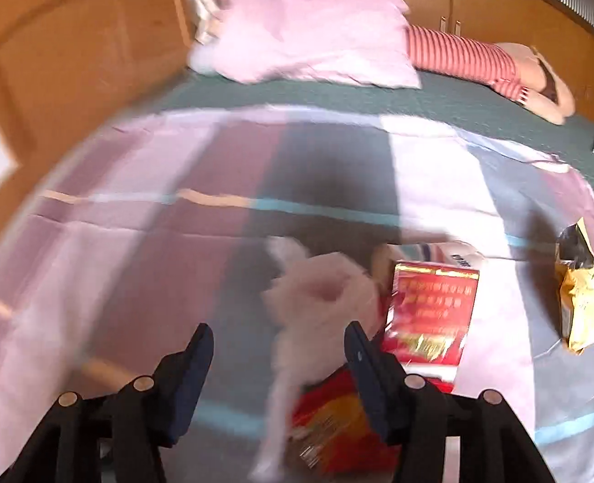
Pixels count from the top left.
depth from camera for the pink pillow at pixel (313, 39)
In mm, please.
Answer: 523
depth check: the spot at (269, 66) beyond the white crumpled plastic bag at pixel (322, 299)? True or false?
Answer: True
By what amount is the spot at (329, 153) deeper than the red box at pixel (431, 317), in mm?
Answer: 207
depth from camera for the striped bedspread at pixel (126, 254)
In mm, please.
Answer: 261
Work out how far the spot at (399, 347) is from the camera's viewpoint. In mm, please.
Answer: 149
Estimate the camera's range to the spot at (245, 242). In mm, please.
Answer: 262
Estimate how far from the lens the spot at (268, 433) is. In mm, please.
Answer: 153
